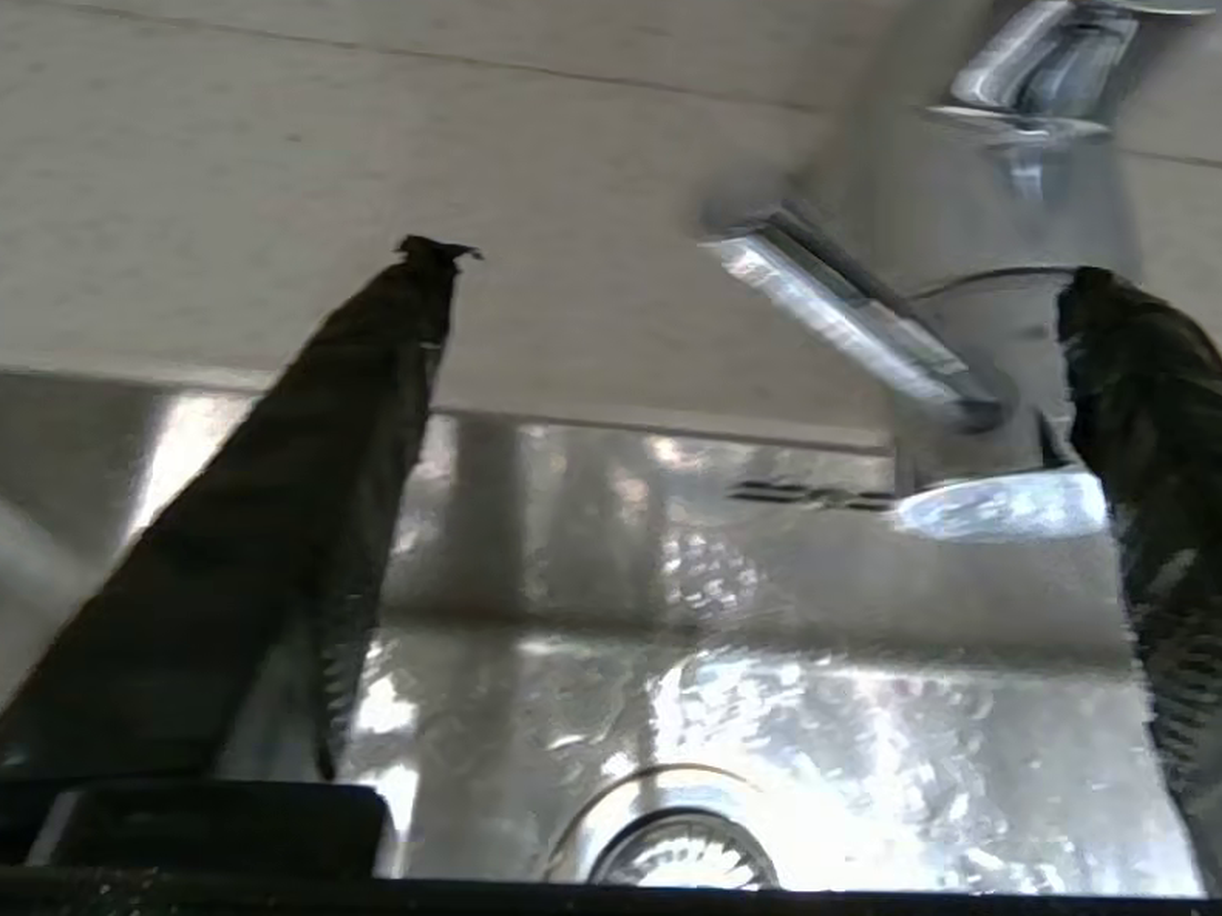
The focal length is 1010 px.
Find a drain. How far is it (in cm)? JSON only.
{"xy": [685, 848], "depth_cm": 38.7}
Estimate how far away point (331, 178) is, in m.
0.245
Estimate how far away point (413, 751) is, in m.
0.383
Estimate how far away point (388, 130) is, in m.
0.253
